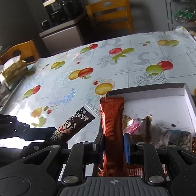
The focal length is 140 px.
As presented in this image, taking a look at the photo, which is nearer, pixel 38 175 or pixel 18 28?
pixel 38 175

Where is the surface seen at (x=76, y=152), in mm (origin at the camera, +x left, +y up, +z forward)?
(14, -34, 86)

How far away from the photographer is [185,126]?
0.831ft

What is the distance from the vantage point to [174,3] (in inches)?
39.27

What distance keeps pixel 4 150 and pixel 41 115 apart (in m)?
0.330

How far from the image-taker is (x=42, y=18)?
1.464 meters

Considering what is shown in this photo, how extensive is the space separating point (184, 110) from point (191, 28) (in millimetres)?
1320

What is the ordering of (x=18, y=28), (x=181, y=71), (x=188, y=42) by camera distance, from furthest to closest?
1. (x=18, y=28)
2. (x=188, y=42)
3. (x=181, y=71)

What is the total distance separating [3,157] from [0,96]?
56.6 cm

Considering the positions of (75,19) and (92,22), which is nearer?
(75,19)

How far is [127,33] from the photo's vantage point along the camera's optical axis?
1352mm

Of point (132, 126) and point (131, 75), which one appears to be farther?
point (131, 75)

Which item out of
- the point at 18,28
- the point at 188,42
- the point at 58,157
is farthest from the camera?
the point at 18,28

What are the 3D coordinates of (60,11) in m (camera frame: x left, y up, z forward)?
(0.392, 0.850, 1.221)

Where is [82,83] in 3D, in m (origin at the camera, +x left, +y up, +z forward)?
(0.052, 0.049, 0.488)

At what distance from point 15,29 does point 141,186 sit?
1.658 meters

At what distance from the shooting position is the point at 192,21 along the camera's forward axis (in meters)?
1.014

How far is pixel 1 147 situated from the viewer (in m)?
0.128

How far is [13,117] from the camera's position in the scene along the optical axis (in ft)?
0.633

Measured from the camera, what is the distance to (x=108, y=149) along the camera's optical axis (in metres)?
0.138

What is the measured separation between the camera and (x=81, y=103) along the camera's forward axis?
41.8 cm

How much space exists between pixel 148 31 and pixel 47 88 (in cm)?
129.2

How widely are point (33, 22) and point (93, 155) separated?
6.094 feet
